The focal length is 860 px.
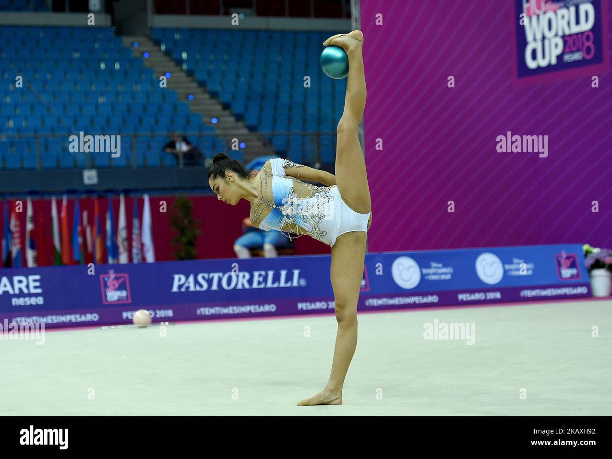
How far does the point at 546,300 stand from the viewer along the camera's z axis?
13430mm

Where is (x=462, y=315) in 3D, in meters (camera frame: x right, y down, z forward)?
(2.11, 1.17, 11.68)

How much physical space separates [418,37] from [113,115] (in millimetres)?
8222

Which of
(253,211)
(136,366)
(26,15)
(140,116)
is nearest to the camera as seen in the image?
(253,211)

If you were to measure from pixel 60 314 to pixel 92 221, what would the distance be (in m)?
6.30

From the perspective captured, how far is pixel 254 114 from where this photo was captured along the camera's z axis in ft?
73.2

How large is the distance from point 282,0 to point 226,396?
23054 millimetres

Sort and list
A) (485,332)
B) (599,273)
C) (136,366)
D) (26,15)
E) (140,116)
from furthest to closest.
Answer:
(26,15)
(140,116)
(599,273)
(485,332)
(136,366)

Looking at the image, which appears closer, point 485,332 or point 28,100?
point 485,332

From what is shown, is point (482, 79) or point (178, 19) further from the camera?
point (178, 19)

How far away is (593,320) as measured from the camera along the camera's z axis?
10.6 meters

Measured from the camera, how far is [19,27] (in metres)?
24.3

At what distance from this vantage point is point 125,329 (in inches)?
448

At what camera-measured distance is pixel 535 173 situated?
15305 mm

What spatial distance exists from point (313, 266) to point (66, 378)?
570cm

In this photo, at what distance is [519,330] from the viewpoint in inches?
390

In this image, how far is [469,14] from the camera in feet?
50.8

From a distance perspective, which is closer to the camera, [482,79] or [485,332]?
[485,332]

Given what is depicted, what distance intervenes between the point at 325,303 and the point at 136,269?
277 cm

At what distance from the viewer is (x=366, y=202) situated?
591cm

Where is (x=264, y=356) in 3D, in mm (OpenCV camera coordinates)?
(-403, 1239, 8430)

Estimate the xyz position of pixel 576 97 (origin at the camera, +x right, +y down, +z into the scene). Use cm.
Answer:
(464, -226, 1480)

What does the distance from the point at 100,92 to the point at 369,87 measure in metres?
8.71
